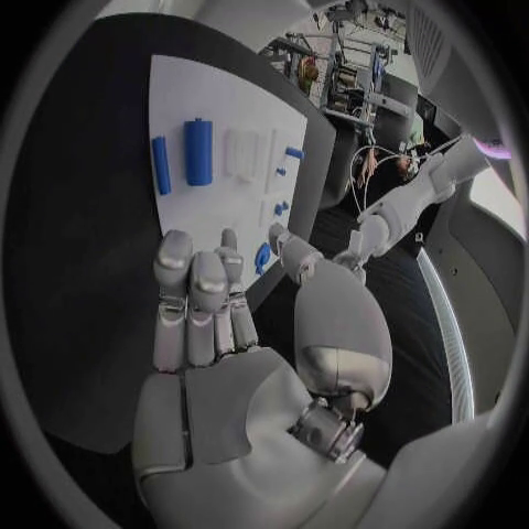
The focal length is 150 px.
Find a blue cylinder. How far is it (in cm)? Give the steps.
Location: (197, 135)
Edge pixels: (198, 119), (198, 185)
Apparent span = 185 − 119 = 66 px
Physical span ≈ 5.9 cm
Distance from the camera = focal length × physical span / apparent span = 150 × 5.9 / 66 = 13.4 cm
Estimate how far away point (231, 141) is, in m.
0.182
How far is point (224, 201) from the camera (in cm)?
22.3
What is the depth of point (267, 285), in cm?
57.6
